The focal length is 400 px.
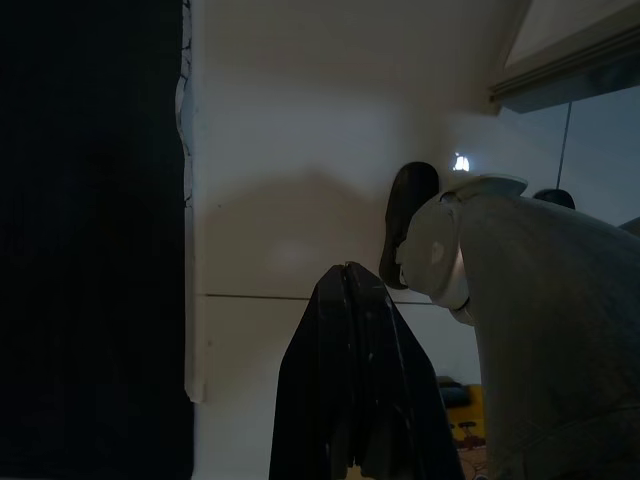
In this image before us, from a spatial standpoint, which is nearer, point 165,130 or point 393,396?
point 393,396

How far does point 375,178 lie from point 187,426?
18.69 inches

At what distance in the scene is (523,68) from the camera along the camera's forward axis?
502 mm

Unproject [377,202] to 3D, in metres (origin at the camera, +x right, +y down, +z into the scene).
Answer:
(0.086, -0.058, 0.601)

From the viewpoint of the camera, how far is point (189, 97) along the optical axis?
0.548 metres

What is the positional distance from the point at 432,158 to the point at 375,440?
0.567 metres

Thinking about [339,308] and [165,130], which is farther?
[165,130]

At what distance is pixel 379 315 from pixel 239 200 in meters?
0.524

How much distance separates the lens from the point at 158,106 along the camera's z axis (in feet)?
1.779

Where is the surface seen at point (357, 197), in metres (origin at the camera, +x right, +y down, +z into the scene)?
(0.056, -0.065, 0.598)

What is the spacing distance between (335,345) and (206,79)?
554mm

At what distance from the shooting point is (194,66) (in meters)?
0.542

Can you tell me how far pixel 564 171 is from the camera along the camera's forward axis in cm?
59.9

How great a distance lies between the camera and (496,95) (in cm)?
57.1

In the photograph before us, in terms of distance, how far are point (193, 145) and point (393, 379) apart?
55.0cm

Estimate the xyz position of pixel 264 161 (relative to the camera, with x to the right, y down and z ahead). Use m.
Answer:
(-0.080, -0.115, 0.575)

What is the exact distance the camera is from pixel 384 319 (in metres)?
0.078

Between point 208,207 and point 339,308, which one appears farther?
point 208,207

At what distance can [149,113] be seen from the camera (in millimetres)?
543

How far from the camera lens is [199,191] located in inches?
22.55

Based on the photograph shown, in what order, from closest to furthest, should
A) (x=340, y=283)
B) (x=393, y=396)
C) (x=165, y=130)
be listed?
(x=393, y=396)
(x=340, y=283)
(x=165, y=130)

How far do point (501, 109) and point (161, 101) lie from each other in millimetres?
482

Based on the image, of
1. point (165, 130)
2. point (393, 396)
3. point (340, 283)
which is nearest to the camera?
point (393, 396)
